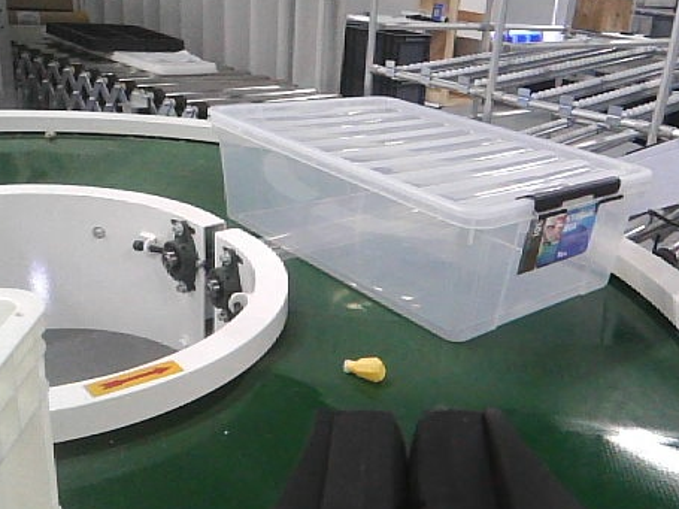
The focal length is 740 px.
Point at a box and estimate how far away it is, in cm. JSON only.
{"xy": [427, 208], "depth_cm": 81.7}
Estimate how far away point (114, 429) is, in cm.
64.7
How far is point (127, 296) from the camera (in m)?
1.179
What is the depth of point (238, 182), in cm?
115.7
